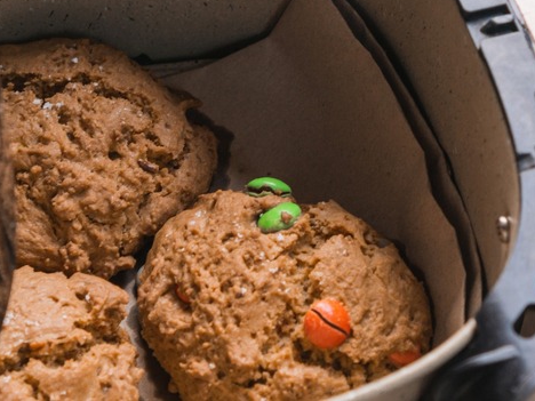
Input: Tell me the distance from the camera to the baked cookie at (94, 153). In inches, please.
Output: Around 18 inches
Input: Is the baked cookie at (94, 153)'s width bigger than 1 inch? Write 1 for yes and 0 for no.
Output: 1
